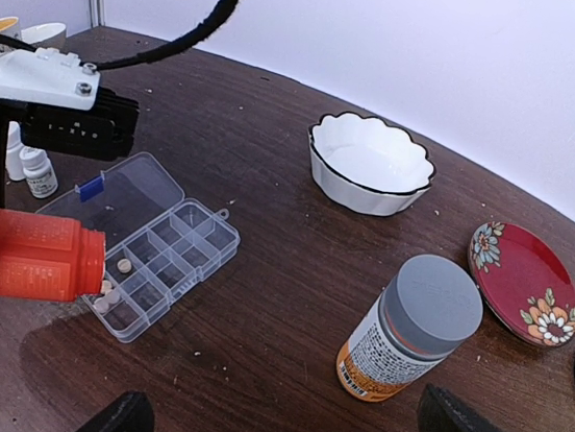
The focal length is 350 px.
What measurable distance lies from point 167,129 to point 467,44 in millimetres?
417

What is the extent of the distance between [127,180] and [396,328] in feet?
0.948

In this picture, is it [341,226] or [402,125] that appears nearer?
[341,226]

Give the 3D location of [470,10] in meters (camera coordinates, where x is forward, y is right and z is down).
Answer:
(0.380, 0.248, -0.278)

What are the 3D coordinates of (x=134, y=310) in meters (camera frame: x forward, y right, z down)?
(0.240, -0.113, 0.070)

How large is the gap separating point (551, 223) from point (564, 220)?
0.044 metres

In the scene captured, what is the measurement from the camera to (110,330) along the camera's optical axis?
0.223 m

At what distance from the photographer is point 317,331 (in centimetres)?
25.6

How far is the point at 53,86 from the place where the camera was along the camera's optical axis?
0.116 metres

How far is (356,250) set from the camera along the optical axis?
1.043 feet

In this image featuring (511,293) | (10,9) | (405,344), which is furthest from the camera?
(10,9)

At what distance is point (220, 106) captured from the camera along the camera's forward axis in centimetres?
45.3

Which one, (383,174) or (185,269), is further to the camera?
(383,174)

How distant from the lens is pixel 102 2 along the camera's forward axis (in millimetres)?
655

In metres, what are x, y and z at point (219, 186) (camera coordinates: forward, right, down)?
(0.347, -0.068, -0.030)

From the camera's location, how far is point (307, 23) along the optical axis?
0.503m

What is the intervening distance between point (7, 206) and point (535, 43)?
0.661 metres

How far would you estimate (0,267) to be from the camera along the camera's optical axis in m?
0.148

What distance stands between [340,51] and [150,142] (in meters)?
0.322

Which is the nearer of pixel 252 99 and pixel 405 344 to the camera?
pixel 405 344

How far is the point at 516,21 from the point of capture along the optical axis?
35.5cm

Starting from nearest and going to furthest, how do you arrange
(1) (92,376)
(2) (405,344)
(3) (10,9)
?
(2) (405,344)
(1) (92,376)
(3) (10,9)

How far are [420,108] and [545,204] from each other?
250 mm
